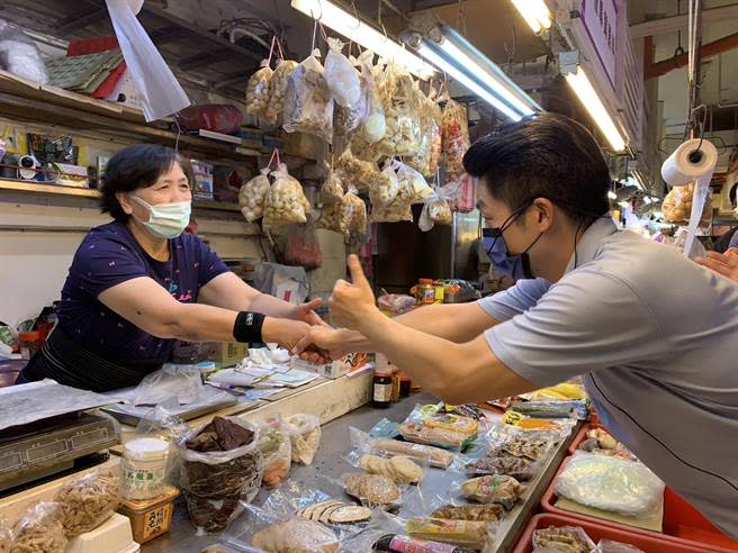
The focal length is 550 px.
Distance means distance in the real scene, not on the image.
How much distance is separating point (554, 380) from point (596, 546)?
2.76 ft

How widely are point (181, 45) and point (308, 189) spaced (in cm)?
146

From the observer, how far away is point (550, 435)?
2.22 metres

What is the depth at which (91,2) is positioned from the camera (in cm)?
330

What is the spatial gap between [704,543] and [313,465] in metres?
1.29

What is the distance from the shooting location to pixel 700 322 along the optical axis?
3.71 ft

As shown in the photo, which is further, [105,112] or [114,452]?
[105,112]

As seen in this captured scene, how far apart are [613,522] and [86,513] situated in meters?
1.52

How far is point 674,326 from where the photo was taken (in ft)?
3.64

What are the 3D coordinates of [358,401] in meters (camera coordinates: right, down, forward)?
(-0.05, 0.57, 2.50)

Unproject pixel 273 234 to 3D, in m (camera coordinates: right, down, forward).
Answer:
(-0.84, -0.37, 4.90)

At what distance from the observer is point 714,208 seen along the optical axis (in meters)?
7.20

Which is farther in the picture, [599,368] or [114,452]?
[114,452]

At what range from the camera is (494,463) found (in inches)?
74.3

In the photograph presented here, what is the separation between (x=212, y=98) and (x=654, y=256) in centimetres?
410

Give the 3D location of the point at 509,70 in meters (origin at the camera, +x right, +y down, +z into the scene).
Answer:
(0.95, -1.40, 3.76)

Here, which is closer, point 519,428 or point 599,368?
point 599,368

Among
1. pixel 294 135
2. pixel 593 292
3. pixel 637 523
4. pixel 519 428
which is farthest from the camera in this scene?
pixel 294 135

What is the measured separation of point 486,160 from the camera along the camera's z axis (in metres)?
1.35

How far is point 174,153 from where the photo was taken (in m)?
2.18

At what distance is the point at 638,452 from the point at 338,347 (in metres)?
1.00

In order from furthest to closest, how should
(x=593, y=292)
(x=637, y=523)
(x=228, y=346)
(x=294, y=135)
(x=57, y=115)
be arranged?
1. (x=294, y=135)
2. (x=57, y=115)
3. (x=228, y=346)
4. (x=637, y=523)
5. (x=593, y=292)

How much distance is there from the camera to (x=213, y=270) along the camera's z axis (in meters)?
2.47
